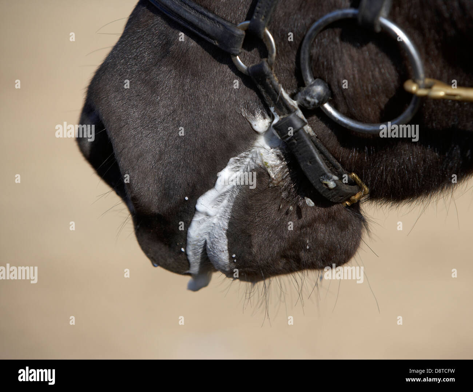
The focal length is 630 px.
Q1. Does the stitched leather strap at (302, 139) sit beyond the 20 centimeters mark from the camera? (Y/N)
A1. Y.

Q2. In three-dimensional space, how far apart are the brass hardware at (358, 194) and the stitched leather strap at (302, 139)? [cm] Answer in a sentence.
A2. The vector from the brass hardware at (358, 194) to the stitched leather strap at (302, 139) has a length of 5.8 centimeters.

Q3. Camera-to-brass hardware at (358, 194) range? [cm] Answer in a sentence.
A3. The camera is separated from the brass hardware at (358, 194) by 39.0 centimeters.

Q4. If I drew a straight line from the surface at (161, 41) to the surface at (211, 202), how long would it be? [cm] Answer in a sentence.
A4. The distance of the surface at (161, 41) from the surface at (211, 202) is about 10.2 centimeters.

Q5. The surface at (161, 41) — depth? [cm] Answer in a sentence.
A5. Measured from the camera, the surface at (161, 41) is 38.3 centimeters away.

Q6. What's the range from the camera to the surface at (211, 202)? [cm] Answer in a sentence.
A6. The camera sees the surface at (211, 202) at a depth of 38.8 centimeters.

